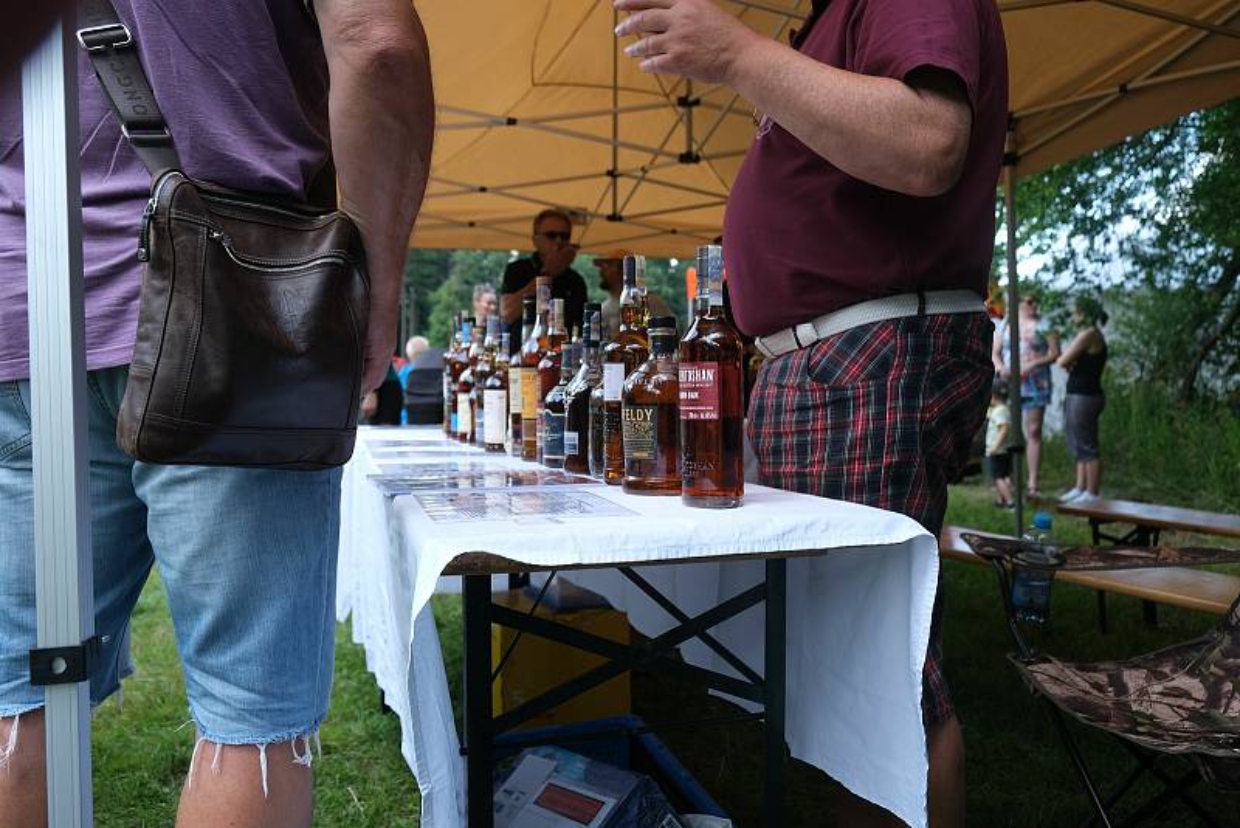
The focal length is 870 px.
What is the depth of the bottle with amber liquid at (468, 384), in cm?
281.6
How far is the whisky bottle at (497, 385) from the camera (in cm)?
234.0
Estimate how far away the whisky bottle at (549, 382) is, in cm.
208.0
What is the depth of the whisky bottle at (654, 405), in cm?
138.4
